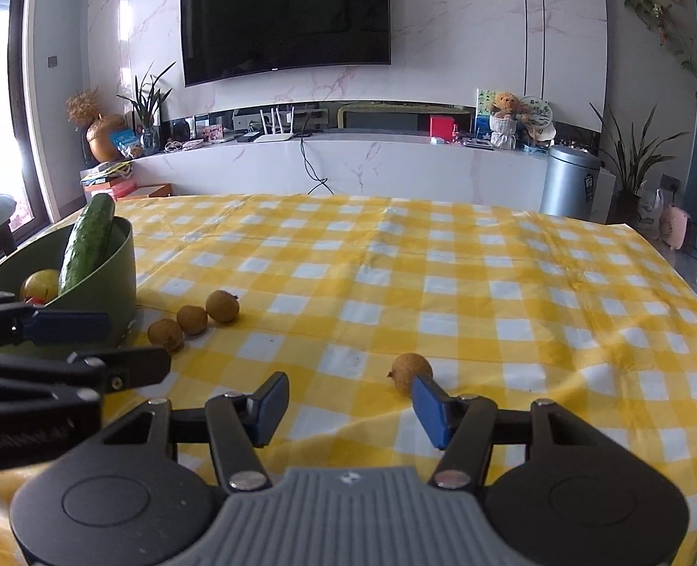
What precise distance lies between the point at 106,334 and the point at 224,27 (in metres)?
2.068

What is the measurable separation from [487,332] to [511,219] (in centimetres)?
26.3

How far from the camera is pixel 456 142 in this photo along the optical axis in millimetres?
1576

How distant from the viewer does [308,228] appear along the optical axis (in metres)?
0.436

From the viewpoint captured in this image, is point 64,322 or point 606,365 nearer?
point 64,322

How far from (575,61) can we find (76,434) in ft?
7.127

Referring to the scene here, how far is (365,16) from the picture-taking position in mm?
1371

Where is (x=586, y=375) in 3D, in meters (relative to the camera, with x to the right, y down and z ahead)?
(0.169, 0.064, 0.200)

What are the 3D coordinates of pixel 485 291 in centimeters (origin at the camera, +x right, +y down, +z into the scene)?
(12.6, 0.7, 30.6)

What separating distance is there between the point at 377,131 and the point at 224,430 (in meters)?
1.889

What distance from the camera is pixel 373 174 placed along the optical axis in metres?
1.660

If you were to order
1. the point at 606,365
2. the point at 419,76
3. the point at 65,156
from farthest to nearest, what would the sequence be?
the point at 65,156 > the point at 419,76 > the point at 606,365

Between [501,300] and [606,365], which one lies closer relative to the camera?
[606,365]

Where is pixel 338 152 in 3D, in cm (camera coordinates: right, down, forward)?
(-5.2, -64.4, 164.0)

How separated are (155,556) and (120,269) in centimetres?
24.9

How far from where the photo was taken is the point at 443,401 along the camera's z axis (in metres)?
0.099

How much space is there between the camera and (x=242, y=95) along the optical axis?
1.798 meters

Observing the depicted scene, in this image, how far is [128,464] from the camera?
0.167ft

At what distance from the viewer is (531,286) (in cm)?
30.8

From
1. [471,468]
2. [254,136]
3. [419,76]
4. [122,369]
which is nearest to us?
[471,468]

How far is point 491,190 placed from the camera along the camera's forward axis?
156.8cm

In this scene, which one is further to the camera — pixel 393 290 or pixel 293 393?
pixel 393 290

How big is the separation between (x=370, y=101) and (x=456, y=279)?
5.643ft
